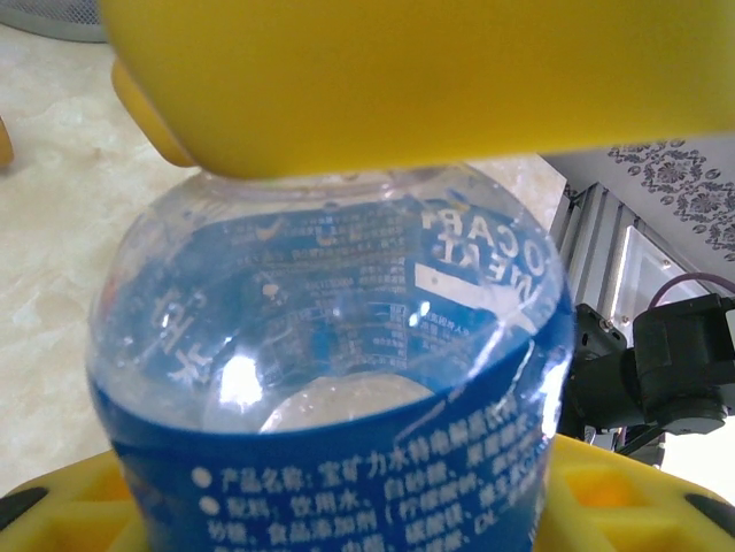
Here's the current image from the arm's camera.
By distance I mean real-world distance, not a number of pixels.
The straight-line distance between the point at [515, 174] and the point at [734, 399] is 31.5 cm.
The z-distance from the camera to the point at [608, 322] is 47.6 cm.
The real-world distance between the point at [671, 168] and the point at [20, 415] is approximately 67.9 cm.
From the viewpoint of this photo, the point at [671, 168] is 55.0 cm away.
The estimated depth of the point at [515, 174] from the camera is 53.0 cm.
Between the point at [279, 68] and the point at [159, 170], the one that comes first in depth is the point at [279, 68].
